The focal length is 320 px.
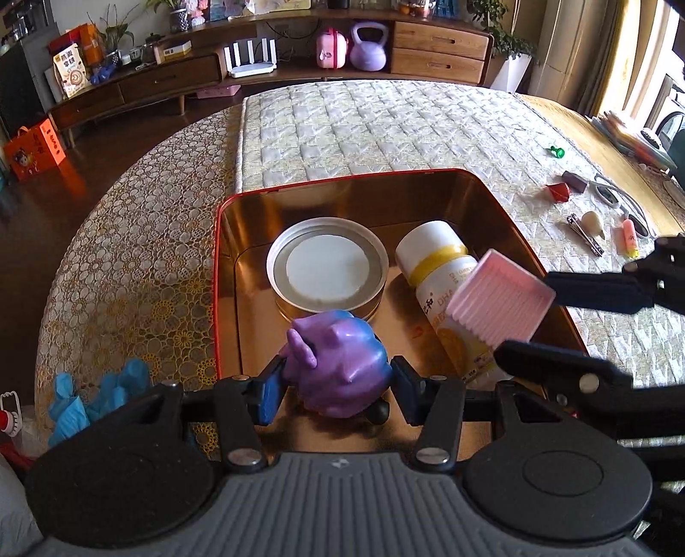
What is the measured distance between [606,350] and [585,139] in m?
0.47

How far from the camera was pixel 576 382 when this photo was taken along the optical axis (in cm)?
8.0

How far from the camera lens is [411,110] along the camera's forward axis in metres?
0.40

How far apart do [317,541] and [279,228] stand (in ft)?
0.66

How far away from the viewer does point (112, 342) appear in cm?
20.1

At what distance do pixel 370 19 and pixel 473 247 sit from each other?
1536 millimetres

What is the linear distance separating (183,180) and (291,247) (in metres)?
0.20

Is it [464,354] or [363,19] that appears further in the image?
[363,19]

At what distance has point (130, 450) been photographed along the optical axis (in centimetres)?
5.3

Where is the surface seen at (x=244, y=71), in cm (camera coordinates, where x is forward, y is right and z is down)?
(130.2, -47.7, -107.4)

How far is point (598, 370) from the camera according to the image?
0.07 m

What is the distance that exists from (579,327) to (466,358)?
0.14 meters

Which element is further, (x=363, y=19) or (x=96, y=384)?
(x=363, y=19)

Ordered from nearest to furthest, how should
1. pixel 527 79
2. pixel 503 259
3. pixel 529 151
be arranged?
pixel 503 259 < pixel 529 151 < pixel 527 79

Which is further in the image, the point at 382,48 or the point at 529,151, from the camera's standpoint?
the point at 382,48

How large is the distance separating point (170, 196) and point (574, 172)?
0.52 meters

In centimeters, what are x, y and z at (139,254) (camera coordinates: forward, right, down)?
(25.1, -18.1, -2.9)

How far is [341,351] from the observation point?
123mm

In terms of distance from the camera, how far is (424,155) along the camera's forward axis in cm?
32.8

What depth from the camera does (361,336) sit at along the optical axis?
0.424ft

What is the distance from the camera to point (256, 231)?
215 mm

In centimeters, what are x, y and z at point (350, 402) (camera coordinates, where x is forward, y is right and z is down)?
(12.6, 0.5, 4.8)

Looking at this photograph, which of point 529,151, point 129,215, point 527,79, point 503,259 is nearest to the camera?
point 503,259
